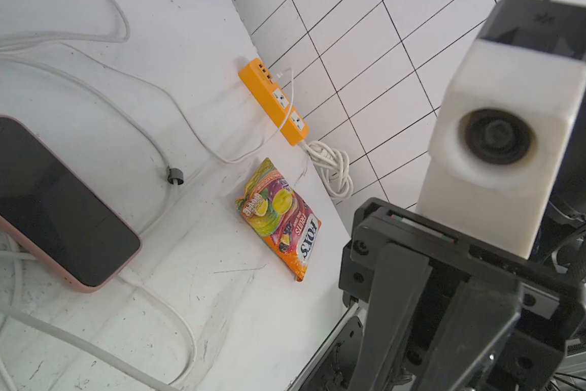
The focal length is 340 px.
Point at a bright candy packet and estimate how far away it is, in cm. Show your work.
Location: (272, 207)
Edge pixels: (249, 179), (310, 253)
Apparent size = sqrt((310 - 249)^2 + (253 - 179)^2) = 96 px
Real size: about 14.5 cm
Distance from the camera = focal length * real size / apparent size = 340 * 14.5 / 96 = 51.4 cm
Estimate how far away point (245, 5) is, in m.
0.75
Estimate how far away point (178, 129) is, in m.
0.46
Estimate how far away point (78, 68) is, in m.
0.37
